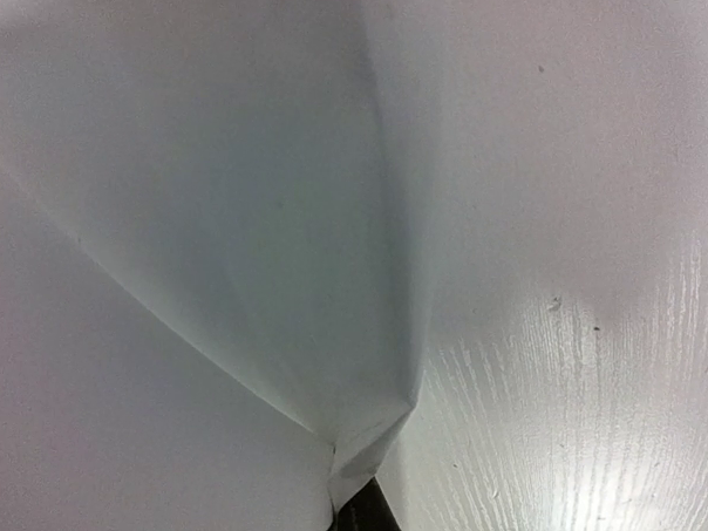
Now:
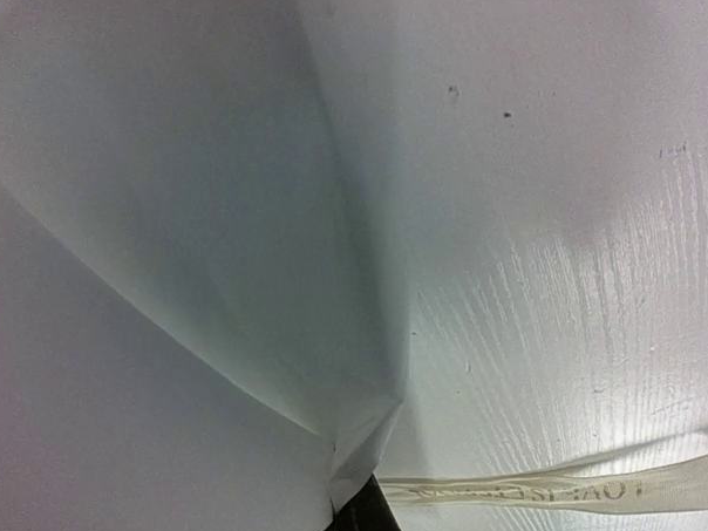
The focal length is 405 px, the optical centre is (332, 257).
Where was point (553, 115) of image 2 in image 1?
[635, 334]
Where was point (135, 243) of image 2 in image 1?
[183, 348]
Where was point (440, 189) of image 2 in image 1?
[517, 373]
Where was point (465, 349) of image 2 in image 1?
[498, 483]
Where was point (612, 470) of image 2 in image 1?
out of view
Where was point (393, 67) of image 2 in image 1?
[508, 268]
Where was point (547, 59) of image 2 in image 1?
[648, 290]
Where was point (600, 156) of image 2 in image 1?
[660, 368]
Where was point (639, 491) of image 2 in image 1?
out of view
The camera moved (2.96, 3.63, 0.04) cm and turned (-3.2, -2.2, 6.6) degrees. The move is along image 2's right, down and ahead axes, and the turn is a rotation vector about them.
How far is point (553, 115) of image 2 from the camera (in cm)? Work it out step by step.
Same point in image 1: (635, 334)
Lens distortion: too large to triangulate
Depth ≈ 7.5 cm
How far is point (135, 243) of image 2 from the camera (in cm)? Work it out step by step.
Same point in image 1: (183, 348)
Lens distortion: too large to triangulate
Depth ≈ 14.0 cm
